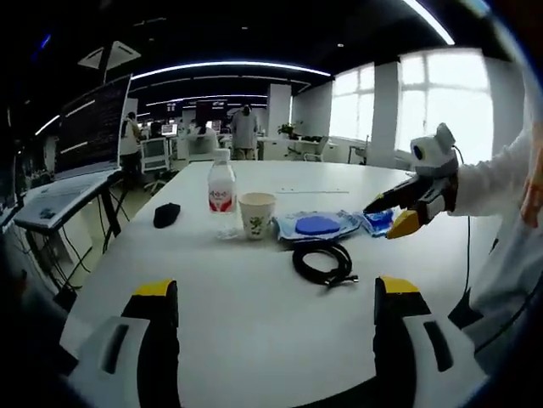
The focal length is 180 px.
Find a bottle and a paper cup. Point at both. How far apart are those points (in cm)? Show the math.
Bottle: pixel (221, 197), depth ≈ 31.2 cm
Paper cup: pixel (257, 206), depth ≈ 32.4 cm
Gap in the image plane ≈ 6.5 cm
Depth gap = 32.4 − 31.2 = 1.2 cm
Distance = √(gap in the image plane² + depth gap²) = √(6.5² + 1.2²) = 6.6 cm
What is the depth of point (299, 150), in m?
3.679
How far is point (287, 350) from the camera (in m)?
0.154
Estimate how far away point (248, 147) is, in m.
2.896
